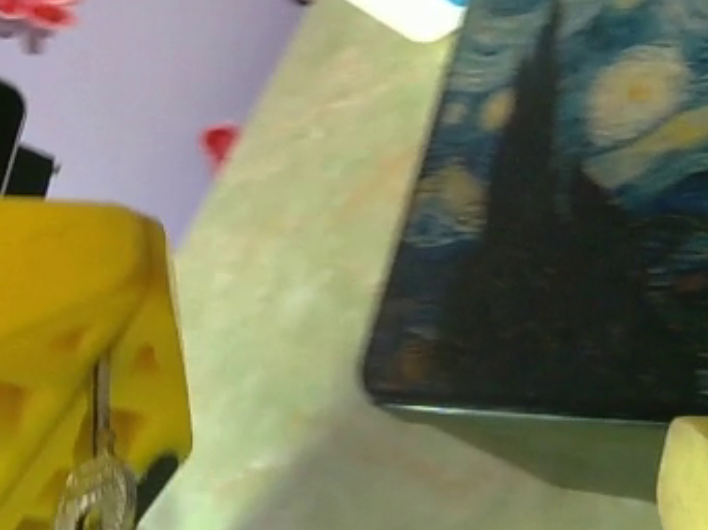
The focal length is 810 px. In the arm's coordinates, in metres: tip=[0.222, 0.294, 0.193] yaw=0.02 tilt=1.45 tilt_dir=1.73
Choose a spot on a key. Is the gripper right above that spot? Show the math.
Key: at (100, 425)
Where the gripper would land: below the picture
Error right in the picture: about -0.030 m
Error up in the picture: about 0.016 m
Picture right, in the arm's axes = (cos(yaw), sin(yaw)) = (cos(0.02), sin(0.02)) = (1.000, 0.020)
Picture up, in the arm's axes = (-sin(yaw), cos(yaw)) = (-0.020, 1.000)
Move = error right * picture right + error up * picture up = -0.030 * (1.000, 0.020) + 0.016 * (-0.020, 1.000) = (-0.030, 0.015) m
New position = tip + move = (0.222, 0.294) + (-0.030, 0.015) = (0.192, 0.309) m
Distance to move = sqrt((-0.030)^2 + 0.015^2) = 0.034 m
Lined up (within 0.02 m)? 0.034 >= 0.02, so no
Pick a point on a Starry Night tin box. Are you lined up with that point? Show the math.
Starry Night tin box: at (663, 214)
Where the gripper would land: below the picture
Error right in the picture: about 0.024 m
Error up in the picture: about 0.092 m
Picture right, in the arm's axes = (cos(yaw), sin(yaw)) = (cos(0.02), sin(0.02)) = (1.000, 0.020)
Picture up, in the arm's axes = (-sin(yaw), cos(yaw)) = (-0.020, 1.000)
Move = error right * picture right + error up * picture up = 0.024 * (1.000, 0.020) + 0.092 * (-0.020, 1.000) = (0.022, 0.092) m
New position = tip + move = (0.222, 0.294) + (0.022, 0.092) = (0.244, 0.386) m
Distance to move = sqrt(0.022^2 + 0.092^2) = 0.095 m
Lined up (within 0.02 m)? 0.095 >= 0.02, so no
